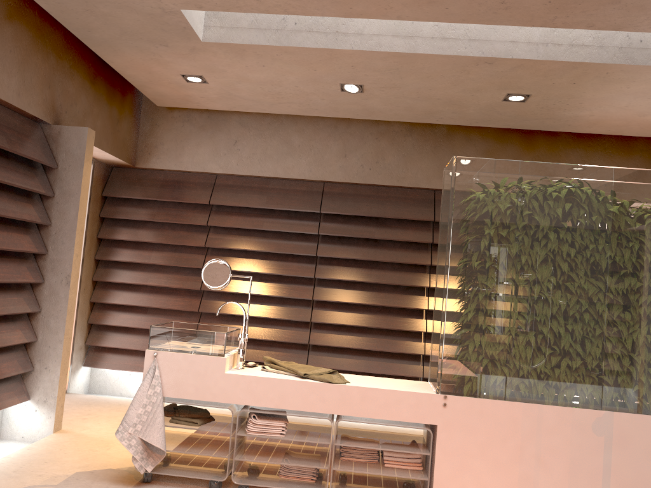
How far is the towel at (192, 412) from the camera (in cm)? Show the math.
Opposite edges: (174, 410), (210, 414)
Physical span ≈ 19.6 cm
Span in the image = √((210 − 174)² + (414 − 410)²) = 36 px
Focal length ≈ 560 px
Depth = focal length × physical span ÷ span in the image = 560 × 19.6 ÷ 36 = 304.9 cm
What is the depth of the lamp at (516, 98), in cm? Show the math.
Opposite edges: (504, 97), (528, 99)
Physical span ≈ 16.8 cm
Span in the image = √((528 − 504)² + (99 − 97)²) = 24 px
Depth = focal length × physical span ÷ span in the image = 560 × 16.8 ÷ 24 = 392.0 cm
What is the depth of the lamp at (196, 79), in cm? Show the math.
Opposite edges: (181, 75), (207, 83)
Physical span ≈ 19.8 cm
Span in the image = √((207 − 181)² + (83 − 75)²) = 27 px
Depth = focal length × physical span ÷ span in the image = 560 × 19.8 ÷ 27 = 410.7 cm
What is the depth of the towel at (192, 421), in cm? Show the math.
Opposite edges: (169, 421), (214, 420)
Physical span ≈ 24.0 cm
Span in the image = √((214 − 169)² + (421 − 420)²) = 45 px
Depth = focal length × physical span ÷ span in the image = 560 × 24.0 ÷ 45 = 298.7 cm
